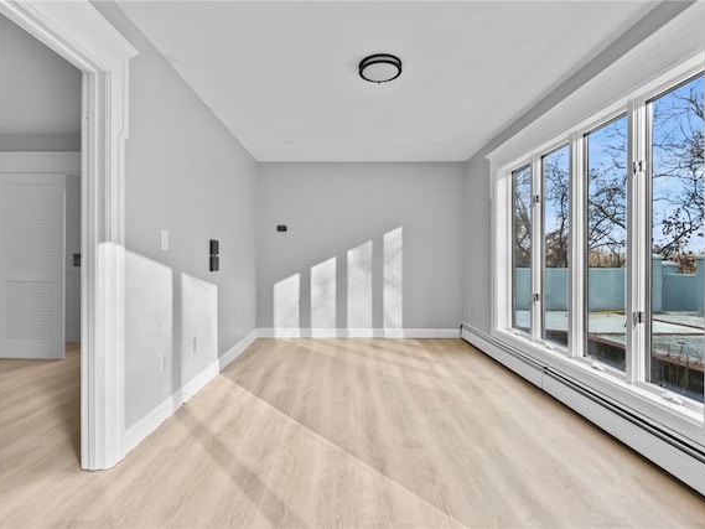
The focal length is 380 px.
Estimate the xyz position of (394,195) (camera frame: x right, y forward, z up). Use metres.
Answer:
(0.63, 5.75, 1.04)

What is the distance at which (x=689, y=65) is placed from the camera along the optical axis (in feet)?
6.82

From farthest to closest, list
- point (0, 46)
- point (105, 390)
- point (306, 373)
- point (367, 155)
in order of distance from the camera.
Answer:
point (367, 155), point (306, 373), point (0, 46), point (105, 390)

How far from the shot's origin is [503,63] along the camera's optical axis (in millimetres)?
2853

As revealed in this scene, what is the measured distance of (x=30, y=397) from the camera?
3.07 m

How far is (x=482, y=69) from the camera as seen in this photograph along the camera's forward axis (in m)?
2.95

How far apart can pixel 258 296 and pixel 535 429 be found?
4124 mm

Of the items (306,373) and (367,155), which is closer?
(306,373)

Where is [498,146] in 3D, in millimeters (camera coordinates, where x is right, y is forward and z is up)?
(1652, 4375, 1335)

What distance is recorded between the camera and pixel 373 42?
8.43 ft

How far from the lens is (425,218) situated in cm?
576

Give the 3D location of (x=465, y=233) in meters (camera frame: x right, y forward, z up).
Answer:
(1.67, 5.71, 0.46)

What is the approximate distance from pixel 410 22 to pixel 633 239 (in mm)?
1968

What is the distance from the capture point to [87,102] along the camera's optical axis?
1998mm

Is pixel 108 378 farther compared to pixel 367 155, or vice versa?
pixel 367 155

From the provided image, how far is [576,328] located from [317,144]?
3478mm

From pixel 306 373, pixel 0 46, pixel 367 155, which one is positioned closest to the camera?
pixel 0 46

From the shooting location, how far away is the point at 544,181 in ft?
12.4

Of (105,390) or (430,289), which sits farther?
(430,289)

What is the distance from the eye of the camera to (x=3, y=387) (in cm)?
333

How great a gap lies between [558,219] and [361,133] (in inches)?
89.2

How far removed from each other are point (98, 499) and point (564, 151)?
406 cm

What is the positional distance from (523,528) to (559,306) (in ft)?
7.52
